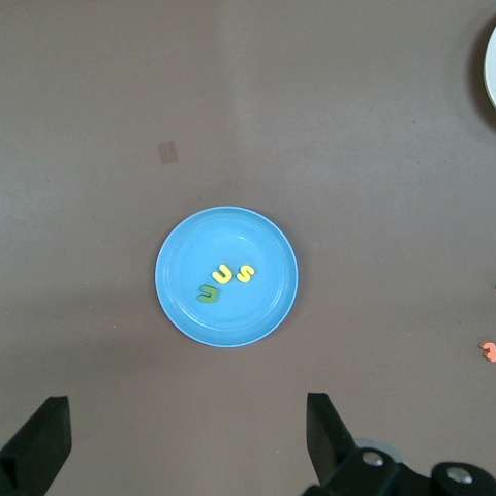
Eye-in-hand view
Exercise: find the lateral displacement from the fingertips to the blue plate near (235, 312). I need it in millimeters. Count right as positive.
37
Approach-axis distance from fingertips to the blue plate, please. I need it in millimeters.
412
